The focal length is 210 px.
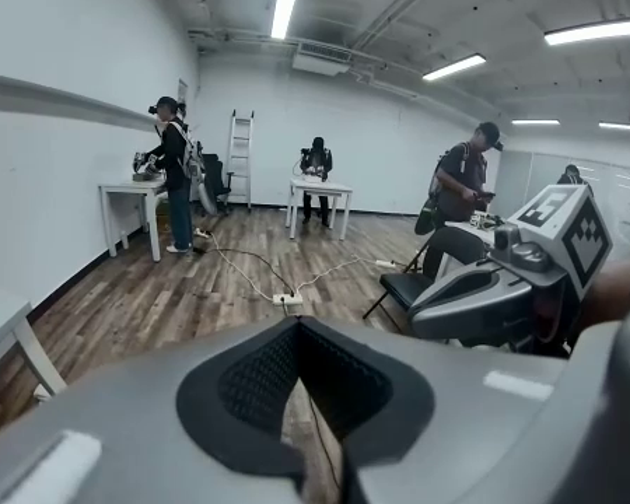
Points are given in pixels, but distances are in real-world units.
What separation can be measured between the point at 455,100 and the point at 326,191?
4800 millimetres

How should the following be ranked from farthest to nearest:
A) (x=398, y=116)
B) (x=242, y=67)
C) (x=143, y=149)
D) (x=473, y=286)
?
(x=398, y=116)
(x=242, y=67)
(x=143, y=149)
(x=473, y=286)

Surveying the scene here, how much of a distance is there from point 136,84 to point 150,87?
1.127ft

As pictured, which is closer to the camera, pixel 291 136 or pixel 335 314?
pixel 335 314

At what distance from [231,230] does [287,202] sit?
1.795 m

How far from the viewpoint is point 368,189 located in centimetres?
481.6

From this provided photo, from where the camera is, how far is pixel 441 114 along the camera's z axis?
4.429 metres

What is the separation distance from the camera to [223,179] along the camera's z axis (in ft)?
13.040

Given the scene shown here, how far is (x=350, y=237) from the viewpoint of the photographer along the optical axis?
3518mm

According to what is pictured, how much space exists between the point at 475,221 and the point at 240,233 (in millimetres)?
2831

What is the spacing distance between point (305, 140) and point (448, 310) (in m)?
4.631

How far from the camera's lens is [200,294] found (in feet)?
5.304

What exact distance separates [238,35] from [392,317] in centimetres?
490.6

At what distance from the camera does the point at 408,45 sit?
2631 mm

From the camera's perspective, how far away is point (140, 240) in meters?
2.170

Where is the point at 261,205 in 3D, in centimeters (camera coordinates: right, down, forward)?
(-117.5, -101.0, 441.7)

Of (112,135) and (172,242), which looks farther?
(172,242)

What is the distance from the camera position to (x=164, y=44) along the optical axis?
5.149 ft

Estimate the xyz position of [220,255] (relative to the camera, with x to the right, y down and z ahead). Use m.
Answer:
(-1.062, 0.059, 2.265)

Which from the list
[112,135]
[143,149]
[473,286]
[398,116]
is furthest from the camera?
[398,116]

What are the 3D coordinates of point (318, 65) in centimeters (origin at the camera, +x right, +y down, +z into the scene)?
(12.6, -361.4, 316.2)

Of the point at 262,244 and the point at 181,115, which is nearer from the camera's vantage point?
the point at 181,115

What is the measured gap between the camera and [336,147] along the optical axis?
4.291 m
